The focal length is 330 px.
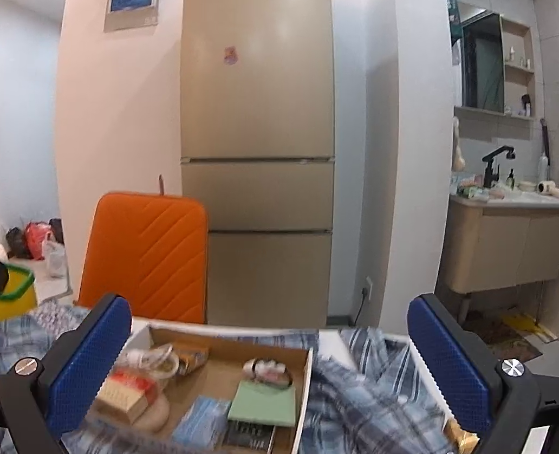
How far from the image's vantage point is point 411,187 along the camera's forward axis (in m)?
1.185

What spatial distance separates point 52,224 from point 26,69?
61.28 inches

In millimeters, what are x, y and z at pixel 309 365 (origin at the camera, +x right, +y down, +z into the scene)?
(36, 170, 382)

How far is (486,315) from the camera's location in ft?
5.821

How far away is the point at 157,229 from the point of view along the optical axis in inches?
28.48

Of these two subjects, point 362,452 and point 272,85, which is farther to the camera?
point 272,85

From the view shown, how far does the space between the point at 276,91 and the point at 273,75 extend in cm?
5.6

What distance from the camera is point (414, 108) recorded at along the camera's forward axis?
3.639 ft

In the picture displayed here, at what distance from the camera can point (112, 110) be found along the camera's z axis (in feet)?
4.926

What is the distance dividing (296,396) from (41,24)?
12.326 ft

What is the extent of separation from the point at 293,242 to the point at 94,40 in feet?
4.931

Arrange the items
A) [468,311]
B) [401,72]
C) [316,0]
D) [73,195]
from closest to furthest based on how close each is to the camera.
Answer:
[316,0]
[401,72]
[73,195]
[468,311]

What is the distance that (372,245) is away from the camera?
147.4 centimetres

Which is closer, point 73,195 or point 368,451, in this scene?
point 368,451

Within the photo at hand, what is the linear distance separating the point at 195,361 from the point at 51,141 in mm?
3429

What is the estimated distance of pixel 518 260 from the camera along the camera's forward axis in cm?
126.6

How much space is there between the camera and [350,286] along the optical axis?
1.793m

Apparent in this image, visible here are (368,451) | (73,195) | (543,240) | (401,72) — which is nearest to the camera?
(368,451)

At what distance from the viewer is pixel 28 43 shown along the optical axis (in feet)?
7.086

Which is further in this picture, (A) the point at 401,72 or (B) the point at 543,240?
(B) the point at 543,240

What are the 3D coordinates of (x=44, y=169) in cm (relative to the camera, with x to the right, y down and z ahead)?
(-240.2, -53.3, 274.5)

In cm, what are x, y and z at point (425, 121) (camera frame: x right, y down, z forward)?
(55.2, -38.5, 112.1)

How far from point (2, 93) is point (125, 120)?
74.57 inches
